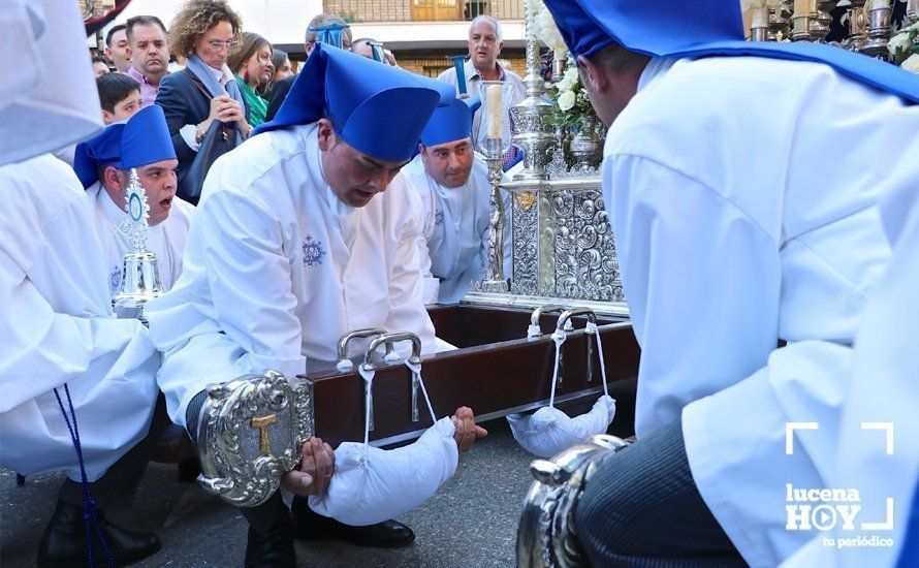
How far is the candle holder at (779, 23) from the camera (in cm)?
434.8
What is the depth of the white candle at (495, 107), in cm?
436.7
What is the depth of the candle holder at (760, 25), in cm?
388.9
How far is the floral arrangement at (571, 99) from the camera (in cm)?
422.7
